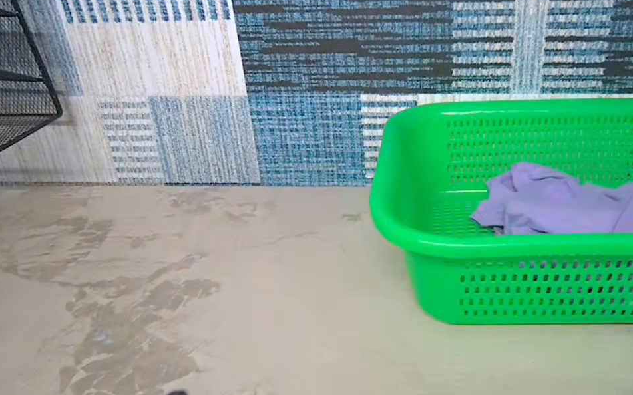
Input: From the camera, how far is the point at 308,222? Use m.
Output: ~0.505 meters
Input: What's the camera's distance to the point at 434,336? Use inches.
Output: ~13.3 inches
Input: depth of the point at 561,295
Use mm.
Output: ~295 millimeters
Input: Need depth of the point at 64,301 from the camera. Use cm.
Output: ~45.0 centimeters
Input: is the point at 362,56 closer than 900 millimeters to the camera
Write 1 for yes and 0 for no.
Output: 1
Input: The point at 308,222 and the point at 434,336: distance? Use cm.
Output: ~20.7 centimeters
